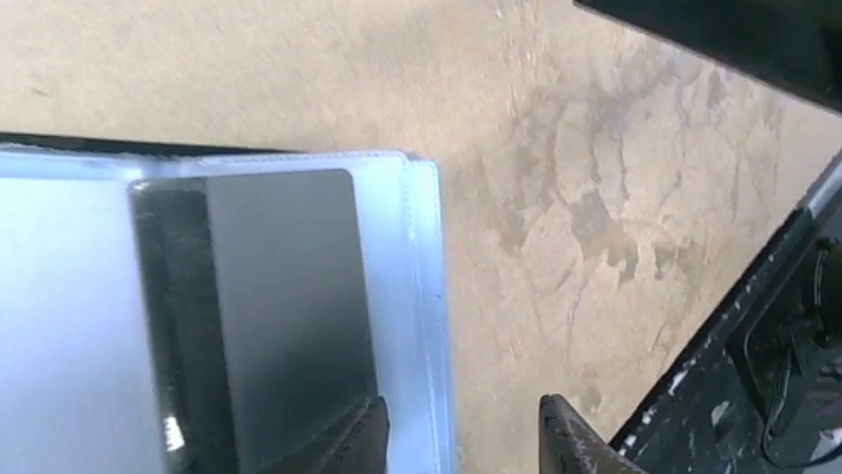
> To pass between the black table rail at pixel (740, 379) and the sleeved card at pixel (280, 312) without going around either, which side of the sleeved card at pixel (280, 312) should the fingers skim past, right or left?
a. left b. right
b. right
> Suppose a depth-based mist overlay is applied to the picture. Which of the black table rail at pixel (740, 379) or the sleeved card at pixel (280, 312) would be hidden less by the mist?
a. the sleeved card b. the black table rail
a. the sleeved card
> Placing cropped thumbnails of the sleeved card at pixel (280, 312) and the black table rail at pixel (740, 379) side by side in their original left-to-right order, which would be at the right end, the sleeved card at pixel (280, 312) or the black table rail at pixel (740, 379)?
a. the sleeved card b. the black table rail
b. the black table rail
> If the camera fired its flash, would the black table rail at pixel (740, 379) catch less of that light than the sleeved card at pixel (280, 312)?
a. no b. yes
b. yes
